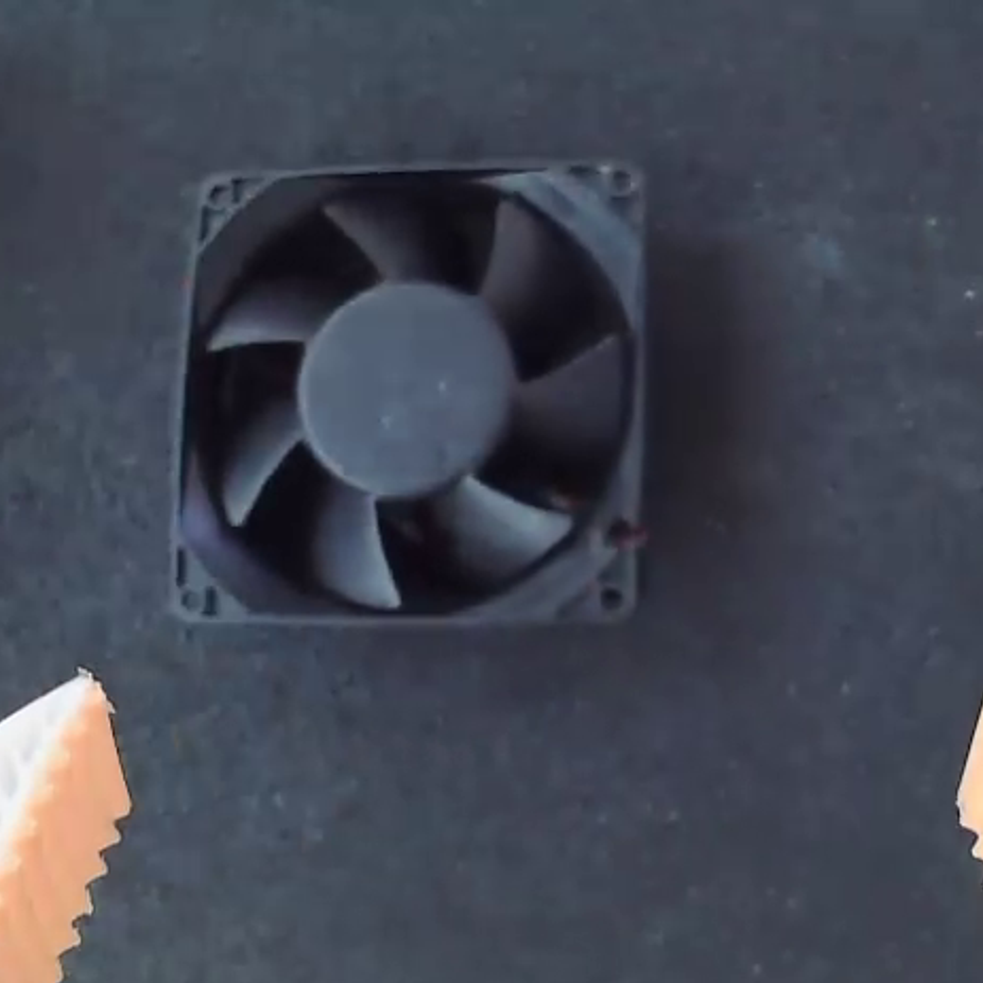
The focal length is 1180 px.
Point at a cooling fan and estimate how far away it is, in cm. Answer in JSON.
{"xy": [412, 415], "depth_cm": 22.6}
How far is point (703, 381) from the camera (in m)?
0.258
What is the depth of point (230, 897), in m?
0.256
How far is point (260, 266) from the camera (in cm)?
23.1
